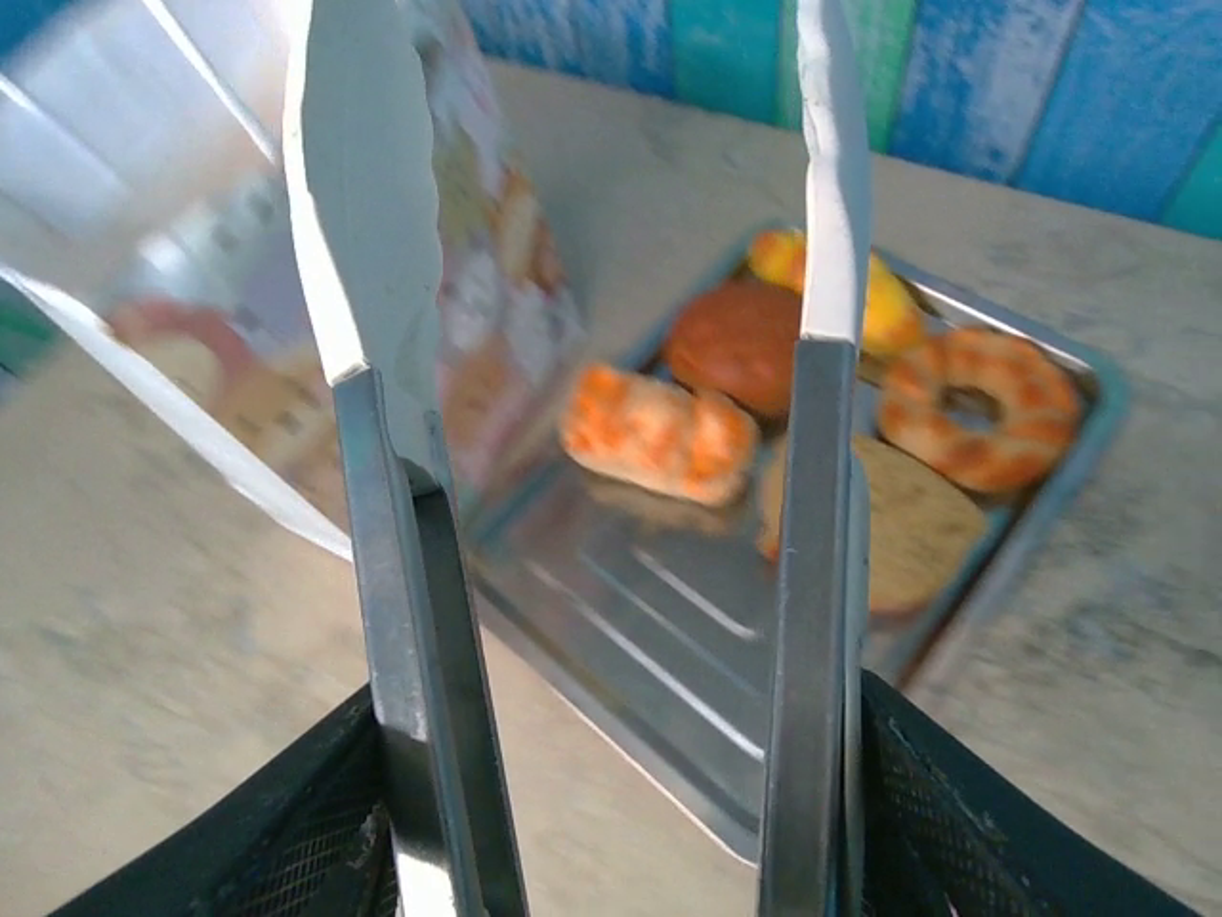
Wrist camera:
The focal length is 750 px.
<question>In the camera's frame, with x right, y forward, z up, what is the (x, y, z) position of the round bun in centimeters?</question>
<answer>(7.3, 43.9, 6.4)</answer>
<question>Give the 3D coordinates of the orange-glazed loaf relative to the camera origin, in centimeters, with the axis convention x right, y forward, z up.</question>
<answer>(2.7, 41.6, 1.3)</answer>
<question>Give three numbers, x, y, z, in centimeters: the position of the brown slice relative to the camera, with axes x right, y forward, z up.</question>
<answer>(16.0, 39.0, -3.8)</answer>
